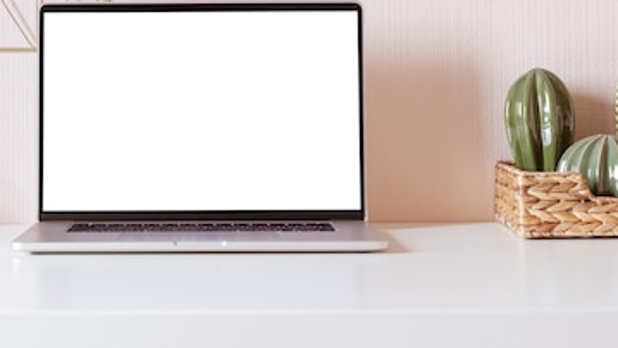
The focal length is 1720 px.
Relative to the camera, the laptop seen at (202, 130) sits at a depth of 1.9m.
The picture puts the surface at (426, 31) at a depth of 2.0m.
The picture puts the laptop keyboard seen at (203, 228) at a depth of 1.8m.
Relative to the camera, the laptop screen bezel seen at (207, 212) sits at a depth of 1.8m.
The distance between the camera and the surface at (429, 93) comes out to 2.0m.
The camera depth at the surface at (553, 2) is 2.0m.
